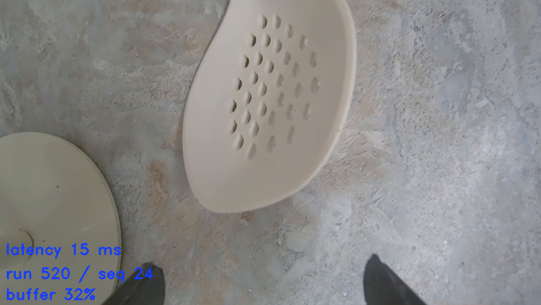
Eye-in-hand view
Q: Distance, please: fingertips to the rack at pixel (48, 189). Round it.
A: About 0.16m.
